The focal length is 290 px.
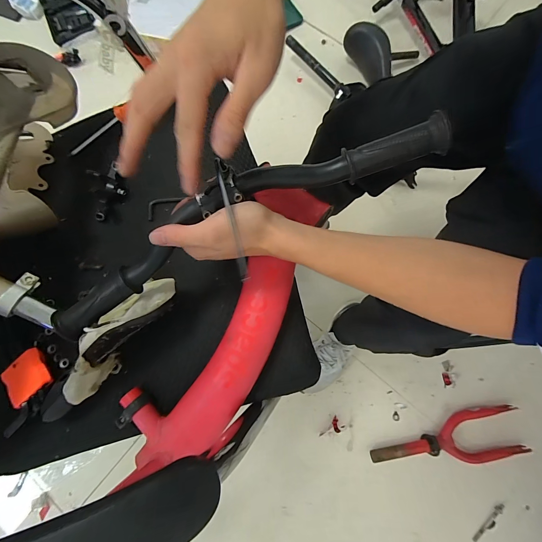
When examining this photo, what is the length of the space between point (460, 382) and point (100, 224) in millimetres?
906

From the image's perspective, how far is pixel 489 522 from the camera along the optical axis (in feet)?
2.295

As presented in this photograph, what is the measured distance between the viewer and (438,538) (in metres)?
0.709

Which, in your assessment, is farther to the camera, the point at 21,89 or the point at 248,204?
the point at 21,89

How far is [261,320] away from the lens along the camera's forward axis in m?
0.330

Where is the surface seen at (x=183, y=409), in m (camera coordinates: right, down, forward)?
(-0.101, 0.160, 0.332)

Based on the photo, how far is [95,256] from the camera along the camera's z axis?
15.79 inches

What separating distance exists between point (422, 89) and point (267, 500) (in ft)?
2.902

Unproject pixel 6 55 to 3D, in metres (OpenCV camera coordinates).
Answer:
(-0.315, -0.256, 0.341)

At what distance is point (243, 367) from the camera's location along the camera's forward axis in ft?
1.046

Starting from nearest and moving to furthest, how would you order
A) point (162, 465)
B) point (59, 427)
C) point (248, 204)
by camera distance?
point (248, 204) → point (162, 465) → point (59, 427)

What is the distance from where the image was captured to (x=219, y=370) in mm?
327

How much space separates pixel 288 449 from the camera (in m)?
0.729

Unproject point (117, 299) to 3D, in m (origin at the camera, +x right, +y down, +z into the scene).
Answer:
(-0.157, 0.029, 0.292)

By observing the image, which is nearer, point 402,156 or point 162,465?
point 402,156

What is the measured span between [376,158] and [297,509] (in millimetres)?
840

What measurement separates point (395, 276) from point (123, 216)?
36.4cm

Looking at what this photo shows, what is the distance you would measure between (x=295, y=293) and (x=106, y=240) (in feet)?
0.906

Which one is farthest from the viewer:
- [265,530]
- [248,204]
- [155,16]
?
[155,16]

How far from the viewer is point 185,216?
0.871 feet

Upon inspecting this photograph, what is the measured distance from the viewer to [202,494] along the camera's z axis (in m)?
0.193

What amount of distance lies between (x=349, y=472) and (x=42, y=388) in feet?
2.374

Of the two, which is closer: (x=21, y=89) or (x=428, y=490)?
(x=21, y=89)
